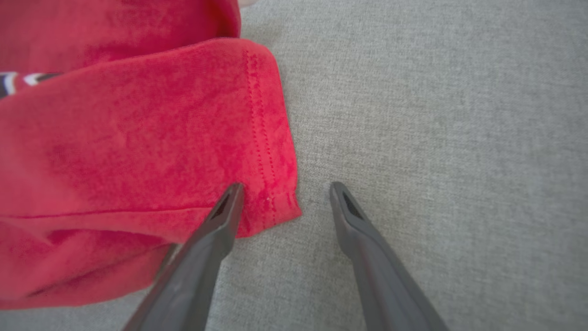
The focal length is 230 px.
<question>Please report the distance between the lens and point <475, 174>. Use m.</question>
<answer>It's 0.088 m away.</answer>
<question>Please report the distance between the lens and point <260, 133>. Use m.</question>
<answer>It's 0.107 m away.</answer>
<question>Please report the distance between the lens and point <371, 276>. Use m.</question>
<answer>It's 0.065 m away.</answer>
